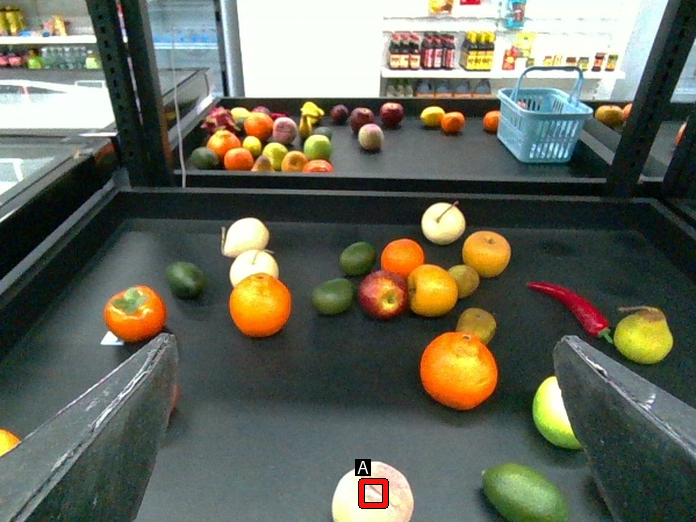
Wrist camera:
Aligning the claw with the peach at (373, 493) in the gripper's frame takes 4.0 cm right and 36.9 cm down.
